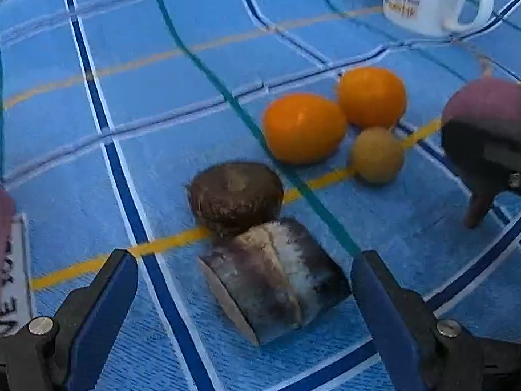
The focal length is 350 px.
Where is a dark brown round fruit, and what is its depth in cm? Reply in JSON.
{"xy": [235, 193], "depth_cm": 13.7}
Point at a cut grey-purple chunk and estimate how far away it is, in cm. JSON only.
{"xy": [275, 295], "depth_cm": 9.6}
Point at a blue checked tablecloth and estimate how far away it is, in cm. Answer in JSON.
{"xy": [152, 111], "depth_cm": 20.9}
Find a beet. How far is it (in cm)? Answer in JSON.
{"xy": [492, 116], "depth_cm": 10.4}
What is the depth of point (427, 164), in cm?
16.7
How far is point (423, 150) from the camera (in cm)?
17.4
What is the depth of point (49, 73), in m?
0.247
